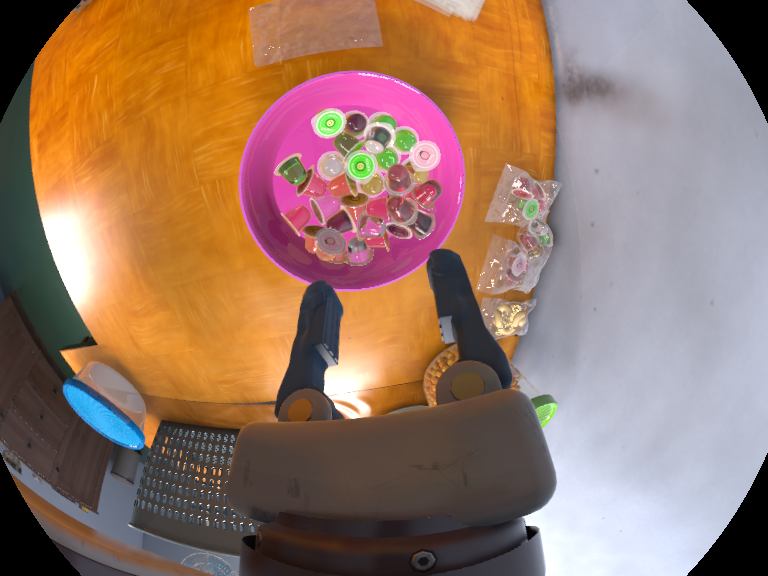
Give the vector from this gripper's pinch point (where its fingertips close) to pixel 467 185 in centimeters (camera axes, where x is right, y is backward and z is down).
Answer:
(11.2, -18.1, -13.5)

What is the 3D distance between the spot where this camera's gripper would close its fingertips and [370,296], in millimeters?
233

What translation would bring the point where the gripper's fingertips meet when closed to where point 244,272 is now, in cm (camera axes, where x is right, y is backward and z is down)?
(-17.9, -16.8, -1.8)

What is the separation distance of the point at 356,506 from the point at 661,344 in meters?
0.391

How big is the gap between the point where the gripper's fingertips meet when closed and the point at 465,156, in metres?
0.255

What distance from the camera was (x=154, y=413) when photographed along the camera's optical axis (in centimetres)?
37.7

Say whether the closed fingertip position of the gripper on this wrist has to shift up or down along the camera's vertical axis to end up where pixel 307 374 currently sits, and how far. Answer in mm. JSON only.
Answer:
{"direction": "down", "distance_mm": 32}

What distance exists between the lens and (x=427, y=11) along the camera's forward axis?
0.554ft

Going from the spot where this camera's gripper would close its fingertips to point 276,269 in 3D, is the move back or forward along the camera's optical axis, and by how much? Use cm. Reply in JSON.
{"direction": "forward", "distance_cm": 17.8}

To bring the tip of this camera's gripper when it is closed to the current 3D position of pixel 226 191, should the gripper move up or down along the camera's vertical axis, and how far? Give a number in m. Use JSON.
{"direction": "up", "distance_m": 0.110}

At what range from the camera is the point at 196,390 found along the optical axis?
14.52 inches

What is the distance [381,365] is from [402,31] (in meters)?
0.504

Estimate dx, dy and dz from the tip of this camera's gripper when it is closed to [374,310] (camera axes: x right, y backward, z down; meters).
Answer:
(-0.013, -0.246, 0.035)

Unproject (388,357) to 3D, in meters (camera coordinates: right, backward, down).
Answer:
(0.008, -0.427, 0.121)

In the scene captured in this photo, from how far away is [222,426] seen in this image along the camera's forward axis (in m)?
0.438

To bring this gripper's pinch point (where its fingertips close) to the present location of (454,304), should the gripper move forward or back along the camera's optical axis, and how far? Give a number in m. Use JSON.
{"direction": "back", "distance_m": 0.036}

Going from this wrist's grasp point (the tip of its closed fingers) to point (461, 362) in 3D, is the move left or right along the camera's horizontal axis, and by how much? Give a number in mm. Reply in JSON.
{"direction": "right", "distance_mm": 23}

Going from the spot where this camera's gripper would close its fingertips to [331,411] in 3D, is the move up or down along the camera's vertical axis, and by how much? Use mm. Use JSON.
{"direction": "down", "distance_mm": 40}

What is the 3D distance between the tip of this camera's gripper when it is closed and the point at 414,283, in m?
0.243

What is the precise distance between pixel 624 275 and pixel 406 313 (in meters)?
0.338
